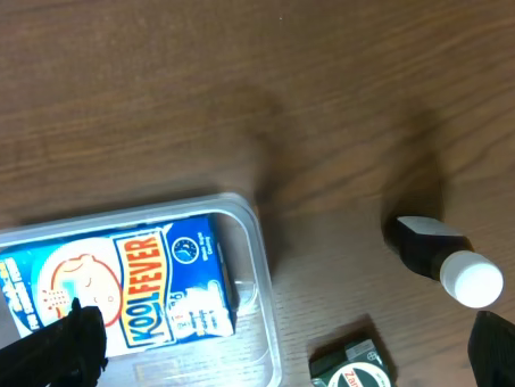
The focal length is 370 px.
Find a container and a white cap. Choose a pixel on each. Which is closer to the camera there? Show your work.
Container: pixel (210, 373), depth ≈ 34.8 cm
White cap: pixel (470, 277), depth ≈ 21.7 cm
Depths: 21.7 < 34.8
Closer: white cap
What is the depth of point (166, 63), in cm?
29.5
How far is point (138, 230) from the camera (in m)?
0.291
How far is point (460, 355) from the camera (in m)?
0.350
